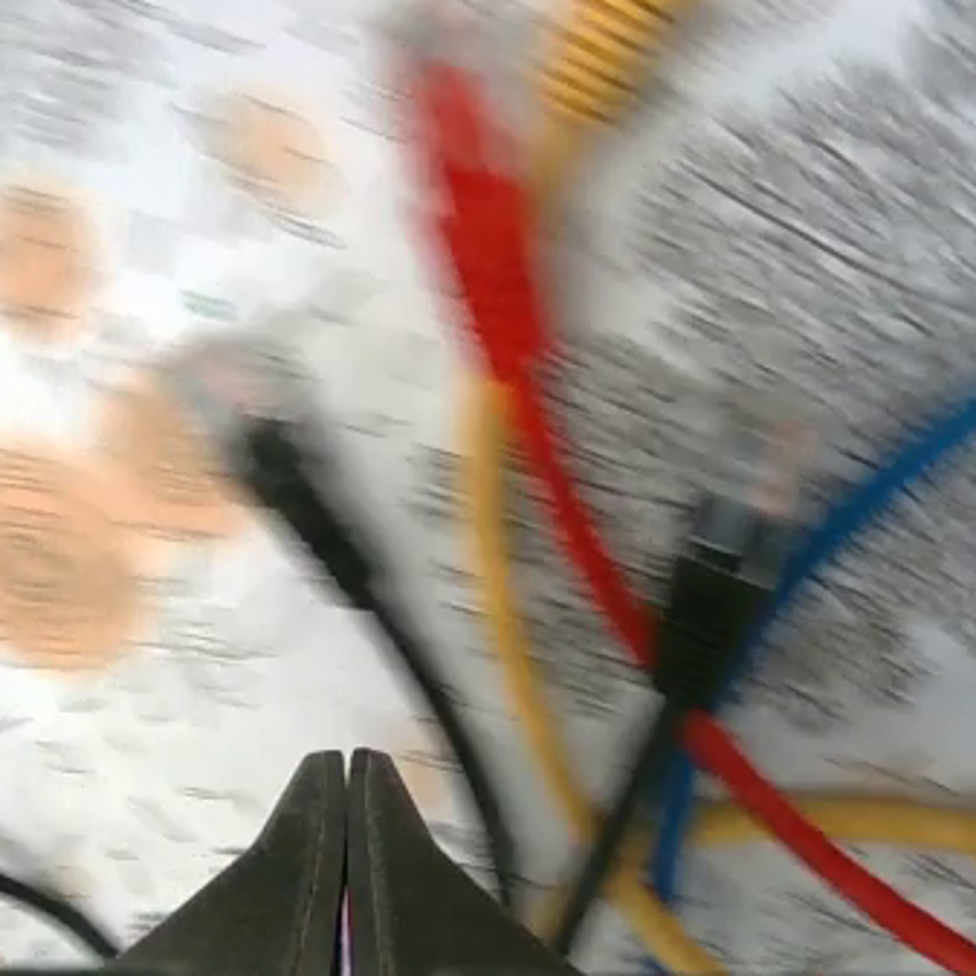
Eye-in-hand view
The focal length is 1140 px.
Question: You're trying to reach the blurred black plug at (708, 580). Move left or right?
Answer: Right

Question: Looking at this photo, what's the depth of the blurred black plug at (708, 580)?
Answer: 5.8 inches

